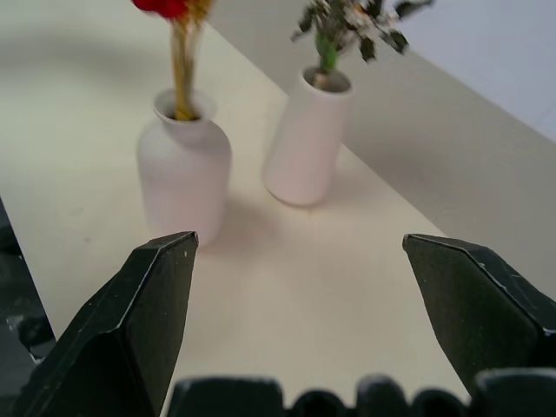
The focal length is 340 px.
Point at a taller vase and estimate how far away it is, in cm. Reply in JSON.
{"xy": [184, 156], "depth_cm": 25.8}
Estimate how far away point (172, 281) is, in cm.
8.1
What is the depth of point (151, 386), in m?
0.066
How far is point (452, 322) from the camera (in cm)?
8.0
